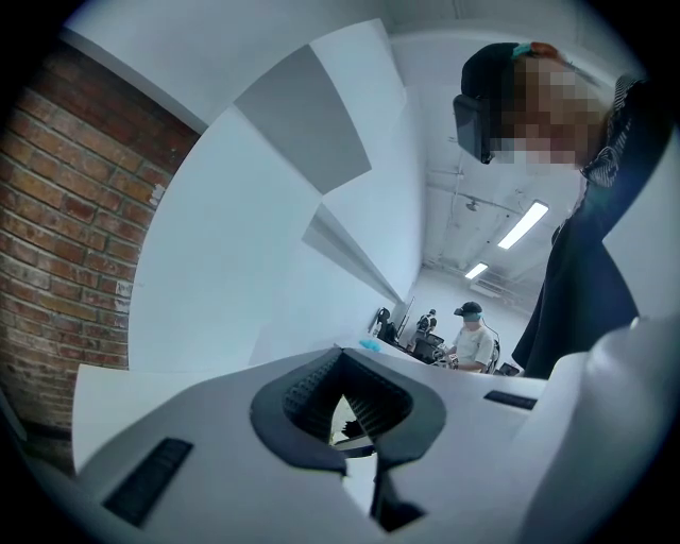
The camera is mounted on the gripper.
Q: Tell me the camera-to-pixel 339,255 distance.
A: 113.3 centimetres.
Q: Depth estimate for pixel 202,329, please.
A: 35.8 centimetres.
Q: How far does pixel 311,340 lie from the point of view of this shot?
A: 122.4 centimetres.
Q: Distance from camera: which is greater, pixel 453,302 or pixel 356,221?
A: Pixel 453,302.
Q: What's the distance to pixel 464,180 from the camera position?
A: 171.4 centimetres.
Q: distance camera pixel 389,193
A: 112.3 centimetres.
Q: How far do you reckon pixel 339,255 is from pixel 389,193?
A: 60.9 centimetres.
